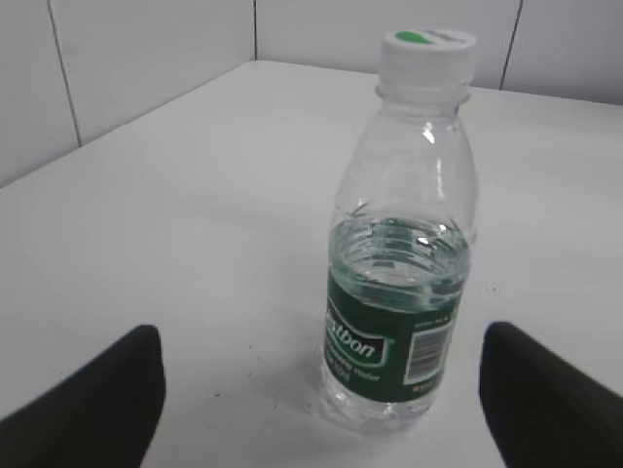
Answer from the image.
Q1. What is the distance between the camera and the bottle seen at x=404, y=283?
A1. Approx. 21.3 cm.

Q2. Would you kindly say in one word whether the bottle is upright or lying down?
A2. Upright

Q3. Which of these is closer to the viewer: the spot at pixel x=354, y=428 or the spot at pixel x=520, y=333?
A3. The spot at pixel x=520, y=333.

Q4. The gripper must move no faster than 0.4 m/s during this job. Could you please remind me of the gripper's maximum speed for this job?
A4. 0.4 m/s

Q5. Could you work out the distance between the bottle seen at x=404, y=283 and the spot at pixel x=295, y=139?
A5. Approx. 38.6 cm.

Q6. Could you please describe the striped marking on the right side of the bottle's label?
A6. It is a barcode of dark lines on a pale rectangle.

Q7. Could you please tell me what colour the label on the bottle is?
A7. The label on the bottle is dark green.

